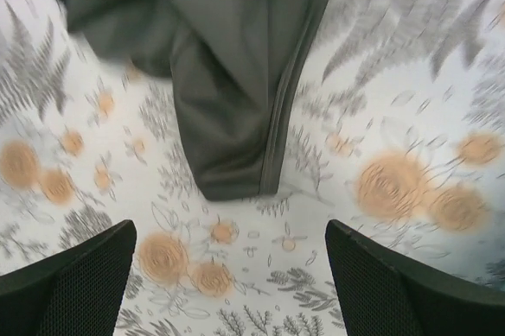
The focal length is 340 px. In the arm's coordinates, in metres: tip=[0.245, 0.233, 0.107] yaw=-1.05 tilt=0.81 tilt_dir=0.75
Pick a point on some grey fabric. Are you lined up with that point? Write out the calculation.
Grey fabric: at (231, 35)
Spot straight below the gripper: (262, 200)
Gap right in the picture: about -0.006 m
Gap up in the picture: about 0.091 m
Picture right, in the arm's axes = (cos(yaw), sin(yaw)) = (cos(-1.05), sin(-1.05)) = (0.498, -0.867)
Picture up, in the arm's axes = (-sin(yaw), cos(yaw)) = (0.867, 0.498)
Move = gap right * picture right + gap up * picture up = -0.006 * (0.498, -0.867) + 0.091 * (0.867, 0.498) = (0.076, 0.051) m
Goal = tip + move = (0.245, 0.233) + (0.076, 0.051) = (0.321, 0.284) m
Distance to move = sqrt(0.076^2 + 0.051^2) = 0.092 m
Lined up (within 0.02 m)? 0.092 >= 0.02, so no
